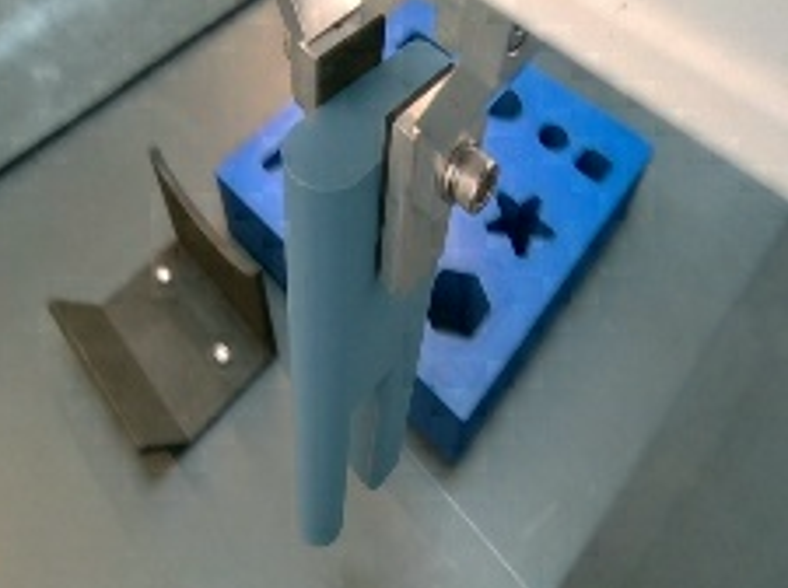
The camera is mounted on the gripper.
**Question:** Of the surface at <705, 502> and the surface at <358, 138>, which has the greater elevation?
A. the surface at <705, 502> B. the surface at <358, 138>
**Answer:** B. the surface at <358, 138>

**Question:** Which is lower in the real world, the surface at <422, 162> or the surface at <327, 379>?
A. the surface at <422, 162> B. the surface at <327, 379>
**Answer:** B. the surface at <327, 379>

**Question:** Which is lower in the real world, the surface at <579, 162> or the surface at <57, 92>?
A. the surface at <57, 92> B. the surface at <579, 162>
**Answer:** A. the surface at <57, 92>

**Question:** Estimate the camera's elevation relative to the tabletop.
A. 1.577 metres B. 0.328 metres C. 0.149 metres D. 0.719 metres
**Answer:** B. 0.328 metres

